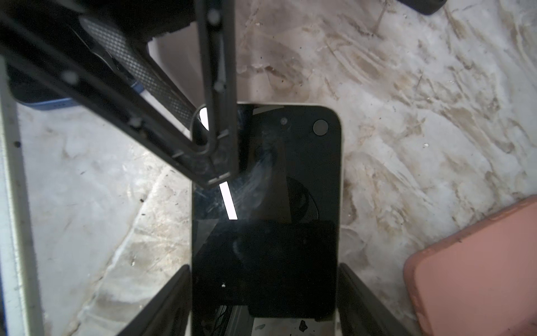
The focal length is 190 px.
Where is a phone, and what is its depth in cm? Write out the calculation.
Position in the image: (265, 222)
Opposite edges: (192, 220), (339, 221)
Apparent size = √((339 − 192)² + (221 − 220)²) = 147 px
Actual size ≈ 7.0 cm
Depth = focal length × actual size ÷ apparent size = 190 × 7.0 ÷ 147 = 9.0 cm
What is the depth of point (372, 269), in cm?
12.9
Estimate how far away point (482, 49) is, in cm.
16.6
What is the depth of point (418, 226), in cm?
13.8
